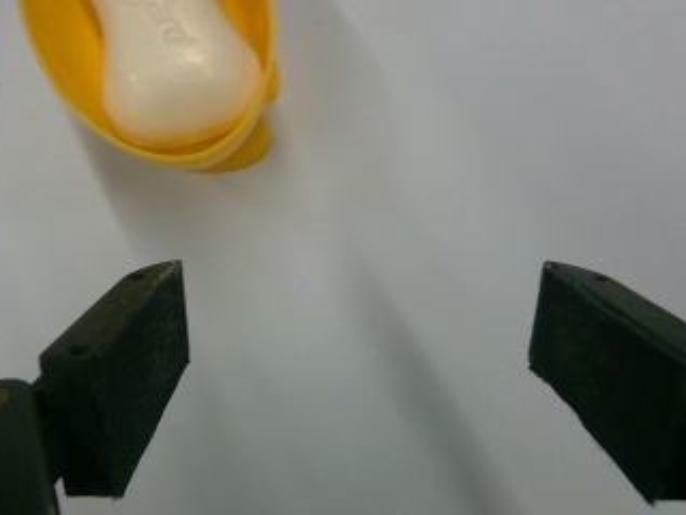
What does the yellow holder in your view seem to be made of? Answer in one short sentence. It seems to be made of plastic.
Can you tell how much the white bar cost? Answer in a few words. No, I can't tell its price.
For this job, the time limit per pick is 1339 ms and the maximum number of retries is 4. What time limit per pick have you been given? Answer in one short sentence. The time limit per pick is 1339 ms.
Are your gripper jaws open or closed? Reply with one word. Open
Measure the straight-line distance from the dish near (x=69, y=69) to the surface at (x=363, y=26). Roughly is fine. Estimated: 5 in.
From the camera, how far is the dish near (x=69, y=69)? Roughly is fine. It's 5 in away.
